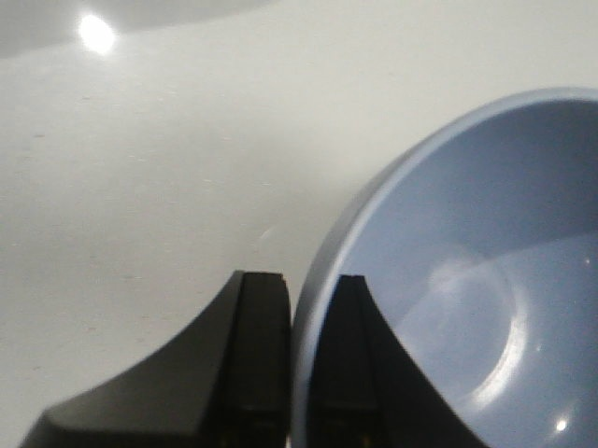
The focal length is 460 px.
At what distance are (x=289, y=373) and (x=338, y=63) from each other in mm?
238

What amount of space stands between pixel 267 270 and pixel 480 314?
5.08 inches

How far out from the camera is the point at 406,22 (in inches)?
11.66

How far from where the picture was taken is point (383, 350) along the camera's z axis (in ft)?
0.282

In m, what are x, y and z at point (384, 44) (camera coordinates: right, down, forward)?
(0.054, -0.101, 0.292)

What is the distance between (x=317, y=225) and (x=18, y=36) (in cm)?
19.8

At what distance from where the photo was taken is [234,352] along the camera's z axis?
0.085 m

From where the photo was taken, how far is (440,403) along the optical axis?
0.073 m

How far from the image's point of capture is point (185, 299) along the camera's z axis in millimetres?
255

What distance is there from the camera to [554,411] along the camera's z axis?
0.534 feet

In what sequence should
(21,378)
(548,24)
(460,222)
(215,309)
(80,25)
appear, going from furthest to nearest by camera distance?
(548,24) > (80,25) > (21,378) > (460,222) > (215,309)

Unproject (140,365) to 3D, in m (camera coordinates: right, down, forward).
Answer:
(-0.026, 0.027, 0.076)

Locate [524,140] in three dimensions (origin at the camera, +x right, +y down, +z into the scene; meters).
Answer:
(0.069, -0.019, 0.142)

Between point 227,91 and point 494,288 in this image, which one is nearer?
point 494,288

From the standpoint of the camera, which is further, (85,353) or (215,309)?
(85,353)

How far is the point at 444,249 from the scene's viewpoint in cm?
16.1

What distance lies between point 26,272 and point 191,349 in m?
0.206

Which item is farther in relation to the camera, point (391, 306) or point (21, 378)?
point (21, 378)

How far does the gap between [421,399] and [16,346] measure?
9.40 inches

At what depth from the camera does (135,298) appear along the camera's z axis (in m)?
0.251

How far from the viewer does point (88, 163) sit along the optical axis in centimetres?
25.4

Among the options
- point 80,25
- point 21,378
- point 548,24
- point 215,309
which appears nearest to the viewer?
point 215,309

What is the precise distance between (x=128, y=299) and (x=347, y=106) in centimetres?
16.9
